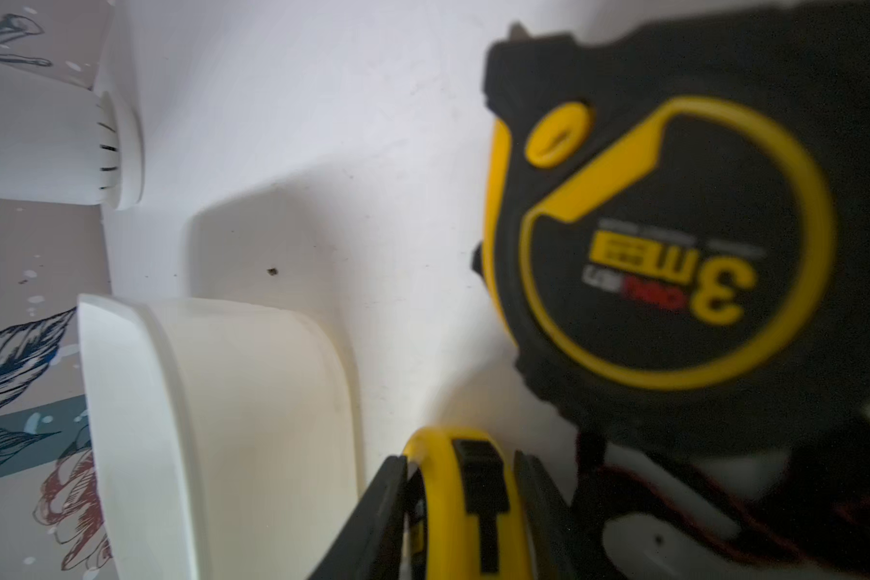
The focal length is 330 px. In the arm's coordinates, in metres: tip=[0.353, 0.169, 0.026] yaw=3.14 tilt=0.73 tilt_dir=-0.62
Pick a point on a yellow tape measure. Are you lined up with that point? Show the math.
Yellow tape measure: at (465, 502)
Going straight down, the gripper lands at: (460, 471)
Error right in the image ≈ 0.009 m
Error up in the image ≈ 0.001 m
Image right, in the arm's axes = (cos(yaw), sin(yaw)) = (cos(3.14), sin(3.14)) = (-1.000, 0.002)
Image up, in the arm's axes = (-sin(yaw), cos(yaw)) = (-0.002, -1.000)
Move = error right × image right + error up × image up = 0.009 × (-1.000, 0.002) + 0.001 × (-0.002, -1.000) = (-0.009, -0.001) m
Goal = tip + move = (0.353, 0.169) + (-0.009, -0.001) = (0.344, 0.168) m
Distance to move = √((-0.009)² + (-0.001)²) = 0.009 m
Lined up (within 0.02 m)? 0.009 < 0.02, so yes
